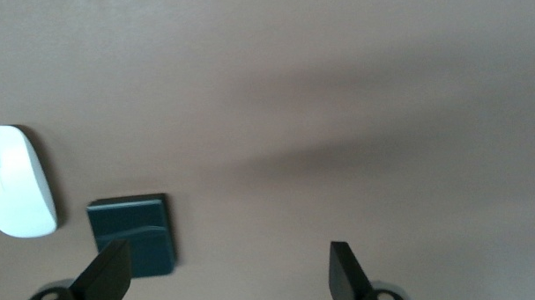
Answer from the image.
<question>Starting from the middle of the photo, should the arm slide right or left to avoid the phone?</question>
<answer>right</answer>
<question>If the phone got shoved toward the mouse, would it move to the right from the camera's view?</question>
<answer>no</answer>
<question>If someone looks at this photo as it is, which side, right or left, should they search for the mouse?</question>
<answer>left</answer>
